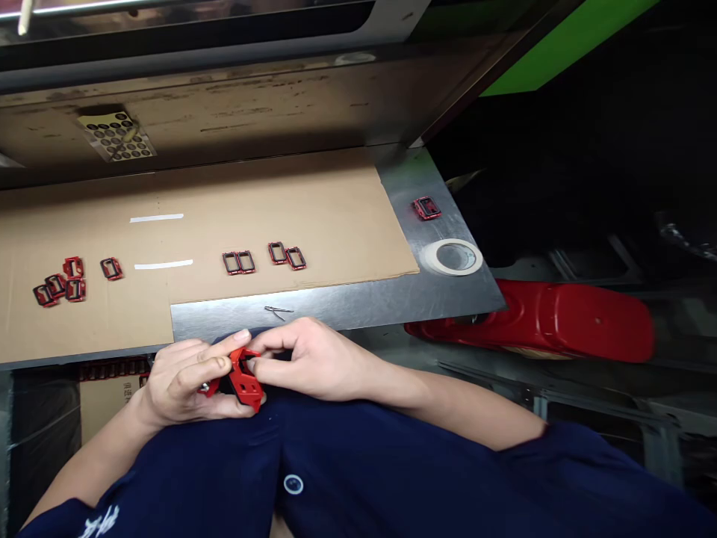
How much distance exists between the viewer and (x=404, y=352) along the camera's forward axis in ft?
4.988

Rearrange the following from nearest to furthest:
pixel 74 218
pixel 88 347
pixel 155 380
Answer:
pixel 155 380 → pixel 88 347 → pixel 74 218

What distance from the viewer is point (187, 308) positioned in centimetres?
40.9

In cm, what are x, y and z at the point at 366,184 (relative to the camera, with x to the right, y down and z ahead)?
(1.6, -27.1, 64.4)

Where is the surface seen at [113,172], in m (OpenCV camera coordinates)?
(-0.552, -0.320, 0.376)

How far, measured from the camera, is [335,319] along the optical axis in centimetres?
53.9

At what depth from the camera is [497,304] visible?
71.0cm

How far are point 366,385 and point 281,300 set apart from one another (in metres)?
0.332

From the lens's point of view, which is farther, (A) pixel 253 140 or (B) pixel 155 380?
(A) pixel 253 140

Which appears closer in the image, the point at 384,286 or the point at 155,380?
the point at 155,380

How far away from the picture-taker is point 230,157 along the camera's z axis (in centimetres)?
52.0

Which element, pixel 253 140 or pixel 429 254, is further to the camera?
pixel 429 254

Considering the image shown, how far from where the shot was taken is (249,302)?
466 mm

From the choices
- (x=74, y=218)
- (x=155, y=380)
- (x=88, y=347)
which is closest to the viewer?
(x=155, y=380)

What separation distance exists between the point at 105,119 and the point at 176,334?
0.559 m

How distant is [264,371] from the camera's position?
172mm

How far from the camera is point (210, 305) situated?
429 millimetres

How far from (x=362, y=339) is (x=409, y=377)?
1.231m

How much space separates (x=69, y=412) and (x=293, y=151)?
1214 mm

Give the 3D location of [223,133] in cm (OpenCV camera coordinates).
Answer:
(-25.4, -37.9, 42.2)

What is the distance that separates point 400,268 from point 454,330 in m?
0.915

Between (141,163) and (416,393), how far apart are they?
2.331 feet

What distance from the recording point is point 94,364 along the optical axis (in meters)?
0.523
